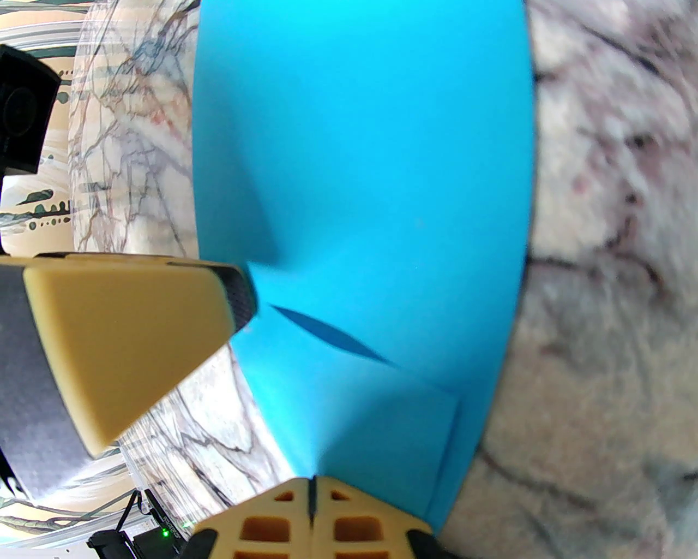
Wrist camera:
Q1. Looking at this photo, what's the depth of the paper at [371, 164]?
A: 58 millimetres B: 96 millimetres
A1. A

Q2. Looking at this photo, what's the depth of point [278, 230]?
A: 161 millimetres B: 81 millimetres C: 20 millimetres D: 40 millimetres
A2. B

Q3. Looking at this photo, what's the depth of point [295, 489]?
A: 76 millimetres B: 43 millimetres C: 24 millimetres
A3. A

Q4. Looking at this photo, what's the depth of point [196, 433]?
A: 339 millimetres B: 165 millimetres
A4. B

